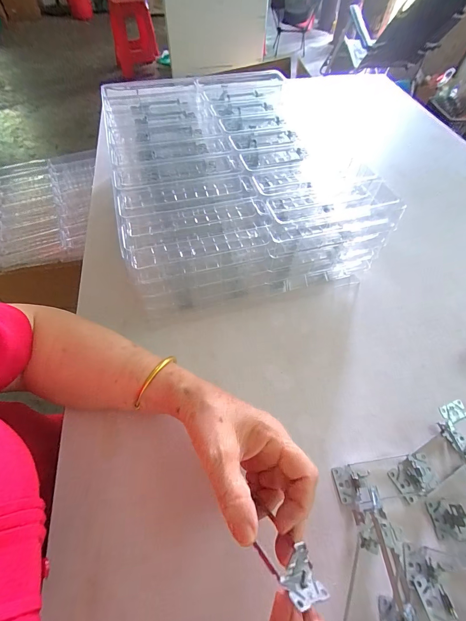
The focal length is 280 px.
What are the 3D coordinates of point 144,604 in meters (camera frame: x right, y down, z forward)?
(-0.079, 0.264, 0.249)

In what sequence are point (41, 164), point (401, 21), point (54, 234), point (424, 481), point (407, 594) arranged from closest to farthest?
point (407, 594) → point (424, 481) → point (54, 234) → point (41, 164) → point (401, 21)

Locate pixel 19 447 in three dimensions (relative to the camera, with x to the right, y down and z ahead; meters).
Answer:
(-0.174, 0.112, 0.226)

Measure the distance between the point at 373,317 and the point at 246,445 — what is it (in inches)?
11.30

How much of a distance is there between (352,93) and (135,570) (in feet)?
3.890

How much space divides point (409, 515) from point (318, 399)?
139 millimetres

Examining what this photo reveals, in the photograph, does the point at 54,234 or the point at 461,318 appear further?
the point at 54,234

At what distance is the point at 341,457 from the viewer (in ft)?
1.019

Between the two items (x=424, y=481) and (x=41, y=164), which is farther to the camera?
(x=41, y=164)

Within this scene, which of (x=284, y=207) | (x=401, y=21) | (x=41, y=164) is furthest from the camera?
(x=401, y=21)

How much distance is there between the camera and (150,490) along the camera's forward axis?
291 millimetres

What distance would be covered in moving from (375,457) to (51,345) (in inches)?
14.88

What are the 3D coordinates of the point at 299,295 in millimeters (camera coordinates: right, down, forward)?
(100, -22, 420)

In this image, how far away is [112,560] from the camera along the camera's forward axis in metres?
0.263

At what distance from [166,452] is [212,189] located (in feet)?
1.123

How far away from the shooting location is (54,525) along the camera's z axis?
0.886ft

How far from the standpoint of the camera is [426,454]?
0.309 metres

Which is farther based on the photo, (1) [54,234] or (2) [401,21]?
(2) [401,21]

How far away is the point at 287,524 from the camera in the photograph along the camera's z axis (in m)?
0.214

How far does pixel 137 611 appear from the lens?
246mm

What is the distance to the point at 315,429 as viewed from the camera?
0.327m

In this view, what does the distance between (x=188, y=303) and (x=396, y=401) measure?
11.83 inches

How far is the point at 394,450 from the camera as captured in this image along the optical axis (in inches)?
12.32
